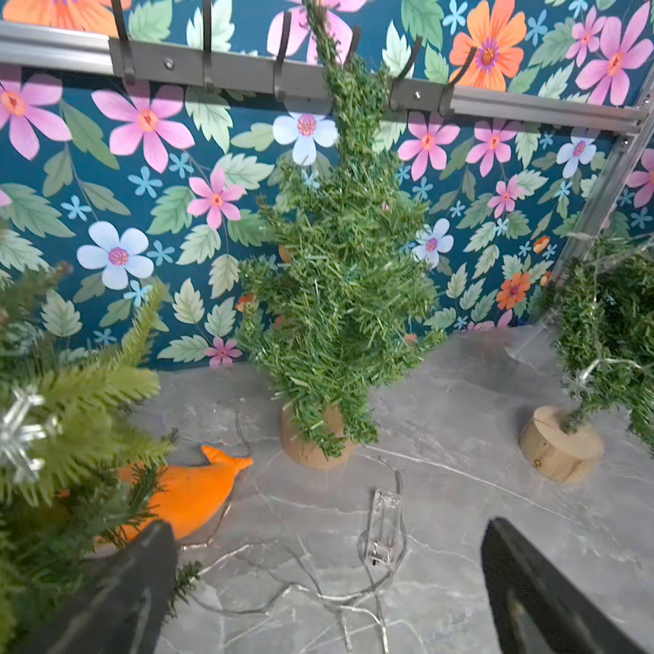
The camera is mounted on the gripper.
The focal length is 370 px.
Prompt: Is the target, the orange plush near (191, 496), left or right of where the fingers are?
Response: Left

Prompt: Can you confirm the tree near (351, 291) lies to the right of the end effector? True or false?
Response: True

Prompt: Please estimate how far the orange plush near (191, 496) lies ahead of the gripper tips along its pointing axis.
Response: 8.2 in

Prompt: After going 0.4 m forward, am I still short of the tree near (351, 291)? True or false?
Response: False

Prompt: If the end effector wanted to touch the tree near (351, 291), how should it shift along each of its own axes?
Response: Right 0.5 in, down 1.0 in and forward 9.0 in

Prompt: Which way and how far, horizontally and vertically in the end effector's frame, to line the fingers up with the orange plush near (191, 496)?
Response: Left 5.9 in and down 9.1 in

